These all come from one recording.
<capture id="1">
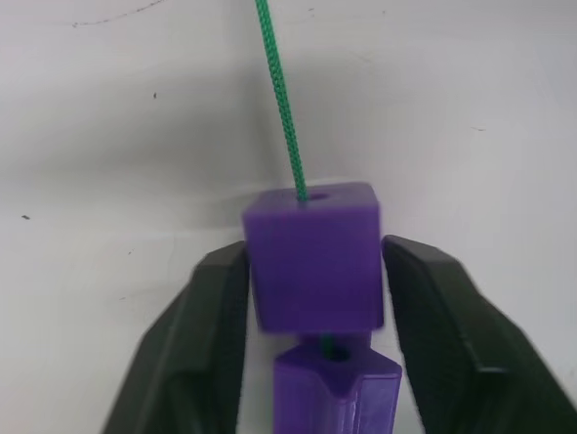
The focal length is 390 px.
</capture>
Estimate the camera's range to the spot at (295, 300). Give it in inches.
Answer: 3.5 inches or so.
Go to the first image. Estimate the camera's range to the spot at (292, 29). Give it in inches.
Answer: It's about 3.7 inches away.
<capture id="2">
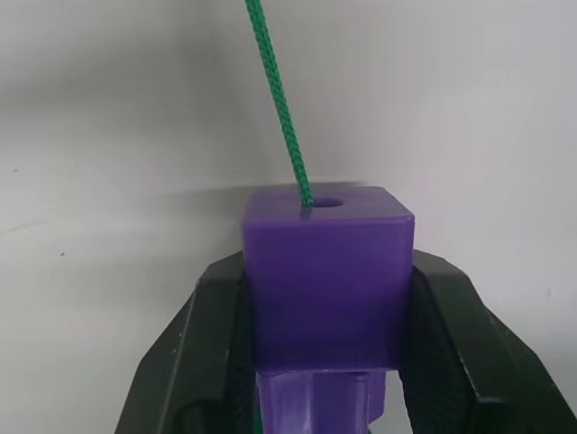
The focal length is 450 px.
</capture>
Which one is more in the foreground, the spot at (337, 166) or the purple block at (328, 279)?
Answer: Closer: the purple block at (328, 279)
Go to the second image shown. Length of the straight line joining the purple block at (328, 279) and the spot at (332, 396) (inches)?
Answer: About 1.3 inches.
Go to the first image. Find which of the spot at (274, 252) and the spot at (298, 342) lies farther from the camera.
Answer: the spot at (298, 342)
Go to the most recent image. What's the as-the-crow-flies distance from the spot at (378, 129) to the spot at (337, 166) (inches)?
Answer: Approximately 0.5 inches.
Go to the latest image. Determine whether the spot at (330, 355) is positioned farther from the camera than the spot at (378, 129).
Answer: no
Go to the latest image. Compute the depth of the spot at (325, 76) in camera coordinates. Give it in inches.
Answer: Somewhere near 3.8 inches.
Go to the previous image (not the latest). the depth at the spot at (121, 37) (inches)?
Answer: Estimated at 3.8 inches.
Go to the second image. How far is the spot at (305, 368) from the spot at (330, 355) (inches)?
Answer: The distance is about 0.2 inches.
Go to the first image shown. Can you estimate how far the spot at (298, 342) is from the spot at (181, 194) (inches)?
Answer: My estimate is 2.1 inches.
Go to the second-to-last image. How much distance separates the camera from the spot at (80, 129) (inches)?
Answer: About 4.1 inches from the camera.
